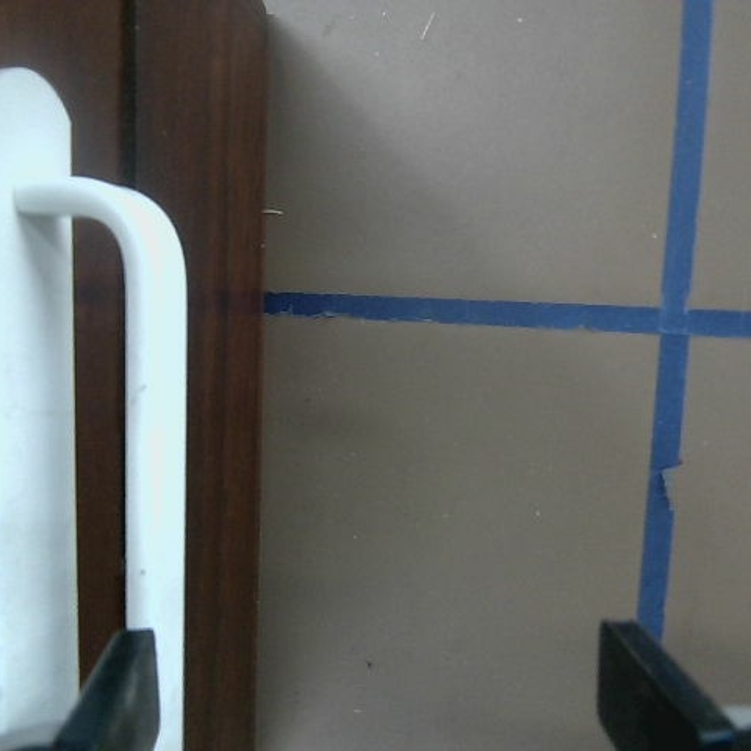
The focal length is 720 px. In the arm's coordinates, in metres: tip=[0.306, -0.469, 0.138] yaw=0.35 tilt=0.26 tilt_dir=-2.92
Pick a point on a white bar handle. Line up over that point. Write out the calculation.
White bar handle: at (25, 188)
Where the gripper would land: (438, 499)
Gap right in the image ≈ -0.065 m
Gap up in the image ≈ 0.098 m
Image right, in the arm's axes = (cos(yaw), sin(yaw)) = (cos(0.35), sin(0.35)) = (0.939, 0.343)
Image up, in the arm's axes = (-sin(yaw), cos(yaw)) = (-0.343, 0.939)
Move = gap right * image right + gap up * image up = -0.065 * (0.939, 0.343) + 0.098 * (-0.343, 0.939) = (-0.095, 0.070) m
Target = tip + move = (0.306, -0.469) + (-0.095, 0.070) = (0.211, -0.399) m
Length of the move = sqrt((-0.095)^2 + 0.070^2) = 0.118 m
Lined up to begin with (within 0.02 m)? 0.118 >= 0.02, so no
